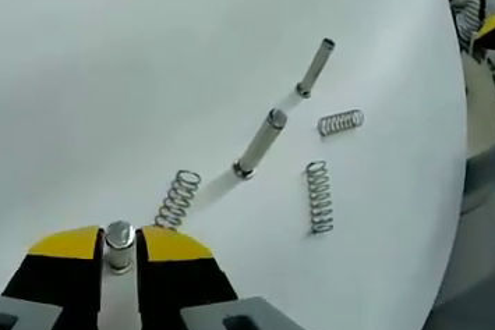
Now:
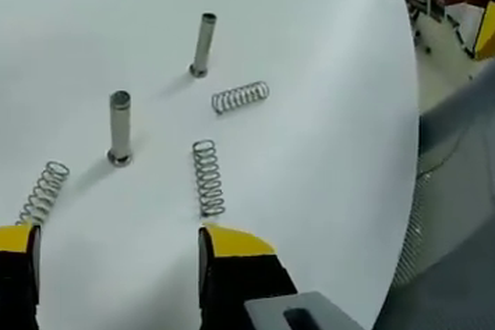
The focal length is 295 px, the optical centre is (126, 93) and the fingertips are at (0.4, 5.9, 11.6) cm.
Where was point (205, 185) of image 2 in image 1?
[318, 205]
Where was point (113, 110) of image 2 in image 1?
[269, 128]
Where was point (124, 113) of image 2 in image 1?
[276, 131]
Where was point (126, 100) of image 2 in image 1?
[281, 119]
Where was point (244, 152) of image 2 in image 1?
[344, 177]
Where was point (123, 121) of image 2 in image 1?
[271, 139]
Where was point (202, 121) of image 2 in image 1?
[309, 142]
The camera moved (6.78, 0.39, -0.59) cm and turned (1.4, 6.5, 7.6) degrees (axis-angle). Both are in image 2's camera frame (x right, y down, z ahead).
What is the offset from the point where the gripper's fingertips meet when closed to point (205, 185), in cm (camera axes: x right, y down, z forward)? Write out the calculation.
In image 1: (318, 205)
Lens distortion: too large to triangulate
Estimated depth ≈ 18.2 cm
Right of the camera ≈ 5.2 cm
Down from the camera ≈ 6.0 cm
Offset = (right, down, depth) − fingertips = (5.2, 6.0, 18.2) − (0.4, 5.9, 11.6) = (4.8, 0.1, 6.6) cm
Between the fingers? no
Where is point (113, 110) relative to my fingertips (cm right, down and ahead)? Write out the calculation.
In image 1: (269, 128)
Lens distortion: too large to triangulate
Estimated depth ≈ 15.7 cm
Right of the camera = (x − centre x) × depth ÷ focal length = (113 − 126) × 15.7 ÷ 295 = -0.7 cm
Down from the camera = (y − centre y) × depth ÷ focal length = (110 − 93) × 15.7 ÷ 295 = 0.9 cm
Offset = (right, down, depth) − fingertips = (-0.7, 0.9, 15.7) − (0.4, 5.9, 11.6) = (-1.1, -5.0, 4.1) cm
Between the fingers? no
